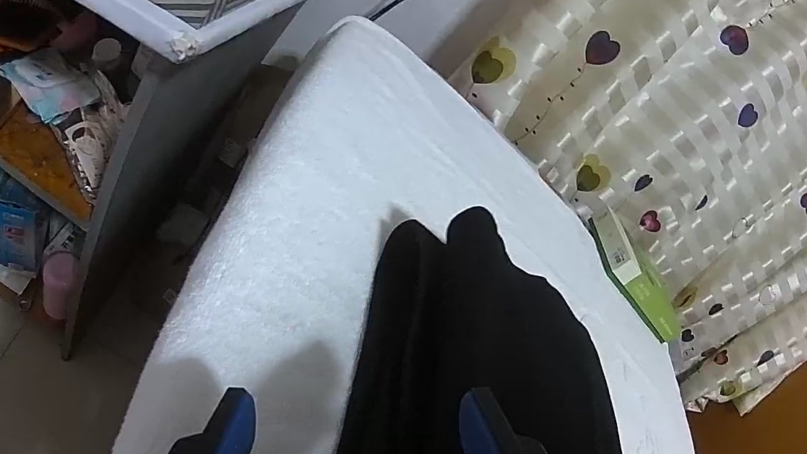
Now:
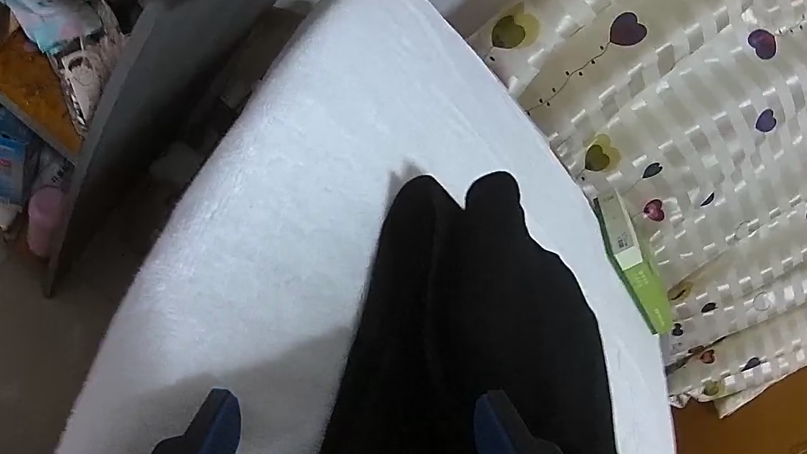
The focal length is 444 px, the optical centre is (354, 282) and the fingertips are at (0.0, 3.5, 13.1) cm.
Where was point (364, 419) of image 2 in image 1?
[368, 440]
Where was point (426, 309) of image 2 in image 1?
[418, 341]
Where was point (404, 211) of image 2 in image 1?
[393, 255]
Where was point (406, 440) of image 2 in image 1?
out of view
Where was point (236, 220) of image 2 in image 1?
[243, 277]
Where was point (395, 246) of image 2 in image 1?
[387, 287]
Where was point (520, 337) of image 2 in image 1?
[505, 357]
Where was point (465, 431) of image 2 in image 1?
[455, 437]
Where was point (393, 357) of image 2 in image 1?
[391, 385]
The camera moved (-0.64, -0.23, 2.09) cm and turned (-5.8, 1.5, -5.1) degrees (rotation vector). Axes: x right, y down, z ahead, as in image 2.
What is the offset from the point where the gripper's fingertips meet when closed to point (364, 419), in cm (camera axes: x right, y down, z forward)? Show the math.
Match in image 1: (368, 440)
Lens distortion: too large to triangulate
Depth by eye: about 14.2 cm
Right of the camera = (x - centre x) * depth / focal length = (364 - 354) * 14.2 / 444 = 0.3 cm
Down from the camera = (y - centre y) * depth / focal length = (419 - 282) * 14.2 / 444 = 4.4 cm
Offset = (right, down, depth) - fingertips = (0.3, 4.4, 14.2) - (0.0, 3.5, 13.1) = (0.3, 0.9, 1.1) cm
Between the fingers? maybe
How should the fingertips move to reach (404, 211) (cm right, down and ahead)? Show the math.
Match in image 1: (393, 255)
Lens distortion: small
With the camera's turn undone = (393, 255) rotated by (5.8, -1.5, 5.1) degrees = (386, 213)
Disparity in x = 386 - 404 = -18 px
Pixels from centre = 386 - 354 = 32 px
Depth = (focal length * move right - pixels from centre * move ahead) / disparity = (444 * (-0.64) - 32 * 2.09) / (-18) = (-284.16 - 66.88) / (-18) = -351.04 / (-18) = 19.5 cm
Right of the camera = (x - centre x) * depth / focal length = (404 - 354) * 19.5 / 444 = 2.2 cm
Down from the camera = (y - centre y) * depth / focal length = (211 - 282) * 19.5 / 444 = -3.1 cm
Offset = (right, down, depth) - fingertips = (2.2, -3.1, 19.5) - (0.0, 3.5, 13.1) = (2.2, -6.6, 6.4) cm
Between the fingers? no
